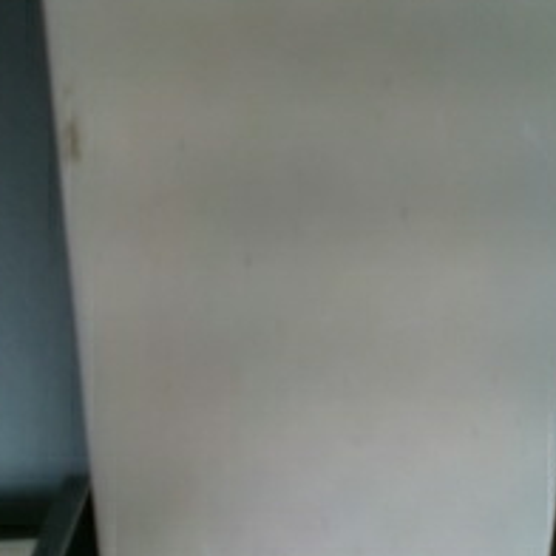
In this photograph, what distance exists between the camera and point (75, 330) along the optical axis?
235mm

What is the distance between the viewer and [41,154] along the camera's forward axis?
21.4 cm

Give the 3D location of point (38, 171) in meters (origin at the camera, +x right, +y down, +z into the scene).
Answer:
(-0.115, -0.029, 0.216)

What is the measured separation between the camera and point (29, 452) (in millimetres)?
249

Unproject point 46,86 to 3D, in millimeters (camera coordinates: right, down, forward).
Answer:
(-107, -50, 207)

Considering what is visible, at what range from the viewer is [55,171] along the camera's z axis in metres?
0.216

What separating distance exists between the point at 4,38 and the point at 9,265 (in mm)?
63

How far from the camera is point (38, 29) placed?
7.94 inches

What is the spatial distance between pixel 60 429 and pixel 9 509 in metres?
0.044

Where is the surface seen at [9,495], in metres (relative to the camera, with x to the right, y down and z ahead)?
(-0.151, 0.069, 0.254)

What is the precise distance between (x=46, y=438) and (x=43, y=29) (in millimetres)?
123

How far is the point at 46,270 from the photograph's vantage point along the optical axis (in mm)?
227

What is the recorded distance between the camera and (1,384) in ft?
0.785

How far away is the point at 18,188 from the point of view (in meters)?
0.217

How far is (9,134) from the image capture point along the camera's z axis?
211 mm
